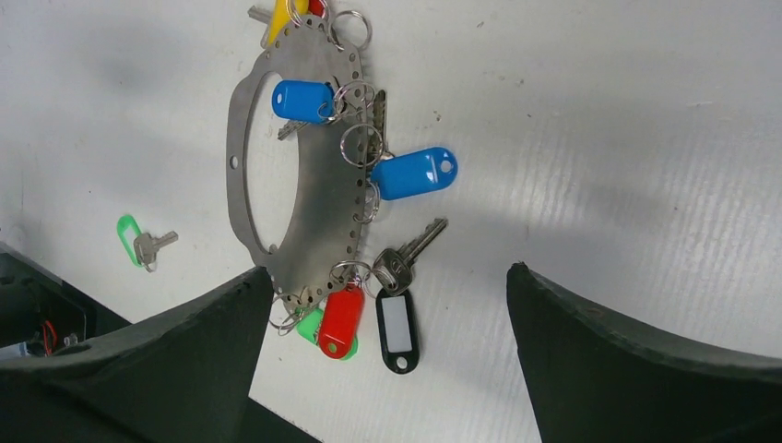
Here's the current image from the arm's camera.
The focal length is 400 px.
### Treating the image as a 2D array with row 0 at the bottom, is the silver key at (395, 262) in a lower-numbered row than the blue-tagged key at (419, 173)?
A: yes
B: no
A

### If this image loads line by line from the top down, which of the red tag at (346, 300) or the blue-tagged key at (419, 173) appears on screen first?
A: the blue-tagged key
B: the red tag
A

